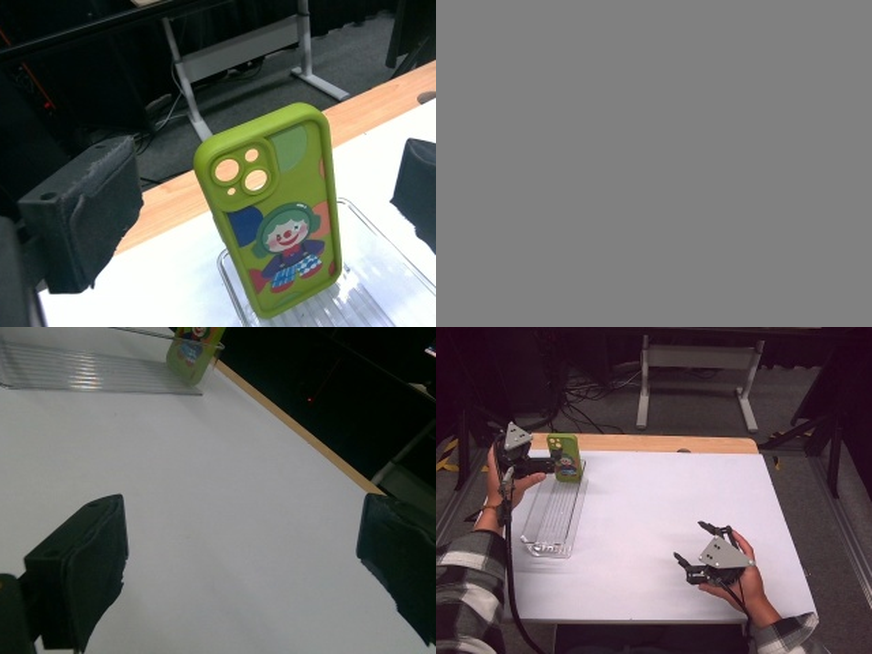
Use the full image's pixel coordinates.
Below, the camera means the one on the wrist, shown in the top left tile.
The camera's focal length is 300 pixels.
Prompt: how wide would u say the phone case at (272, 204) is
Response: 7.4 cm

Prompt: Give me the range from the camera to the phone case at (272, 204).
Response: 17.4 cm

